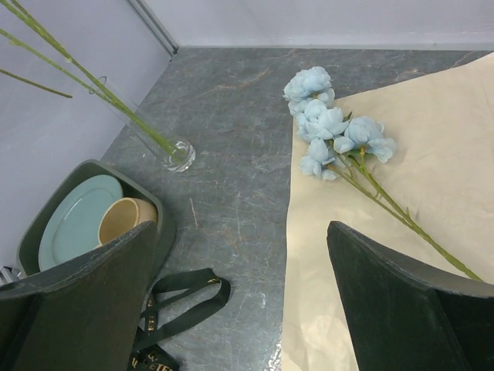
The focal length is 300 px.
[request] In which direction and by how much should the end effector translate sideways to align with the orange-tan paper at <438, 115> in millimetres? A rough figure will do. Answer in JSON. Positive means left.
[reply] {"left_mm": -268}
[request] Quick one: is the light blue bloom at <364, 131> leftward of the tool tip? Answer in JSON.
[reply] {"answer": false}
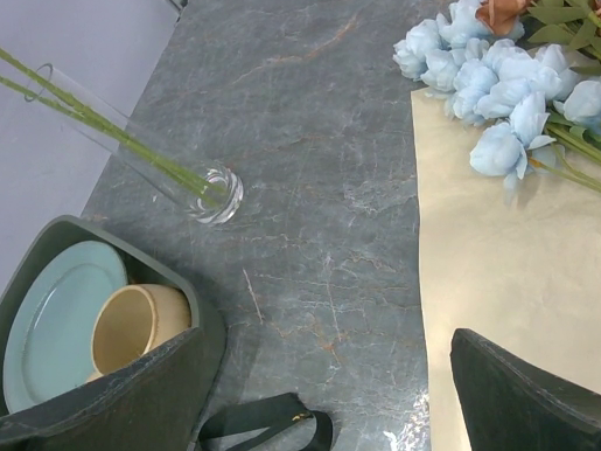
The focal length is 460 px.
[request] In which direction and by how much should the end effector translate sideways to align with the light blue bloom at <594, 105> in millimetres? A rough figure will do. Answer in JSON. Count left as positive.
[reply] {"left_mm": -181}
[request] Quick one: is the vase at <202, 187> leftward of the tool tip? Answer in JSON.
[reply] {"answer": true}
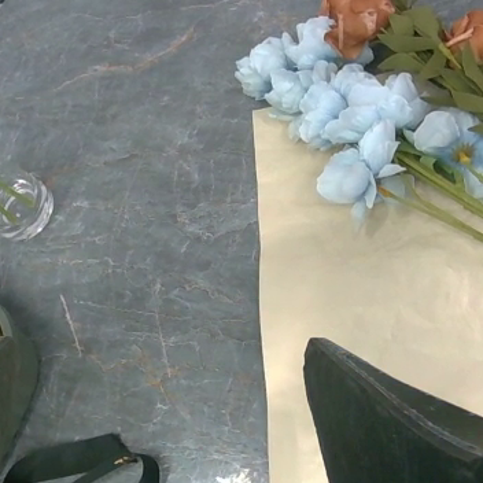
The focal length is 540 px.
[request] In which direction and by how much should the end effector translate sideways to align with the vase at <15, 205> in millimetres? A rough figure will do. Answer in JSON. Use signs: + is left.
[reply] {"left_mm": 145}
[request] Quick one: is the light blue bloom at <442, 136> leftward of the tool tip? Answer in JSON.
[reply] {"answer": false}
